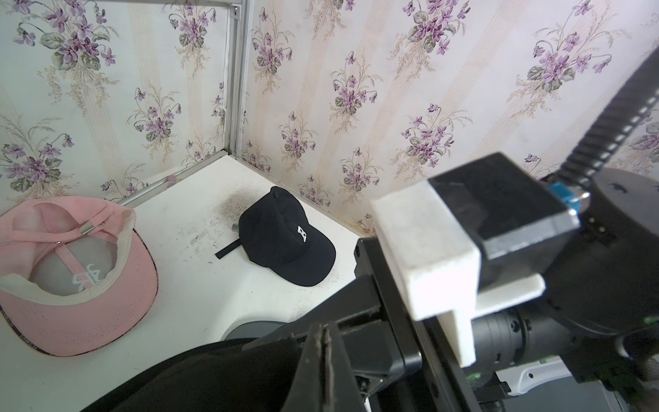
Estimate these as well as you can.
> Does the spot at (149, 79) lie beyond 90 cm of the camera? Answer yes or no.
no
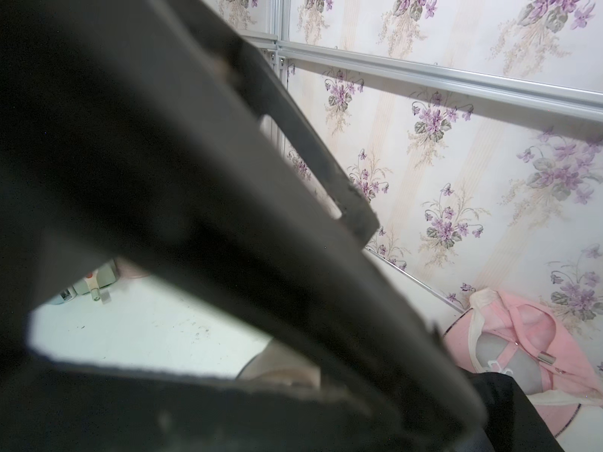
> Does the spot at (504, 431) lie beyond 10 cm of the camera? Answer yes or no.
yes
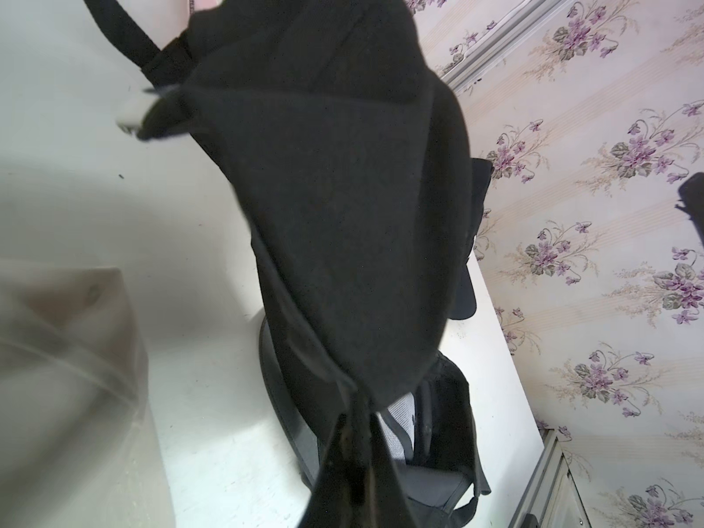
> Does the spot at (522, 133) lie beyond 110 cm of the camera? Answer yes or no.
no
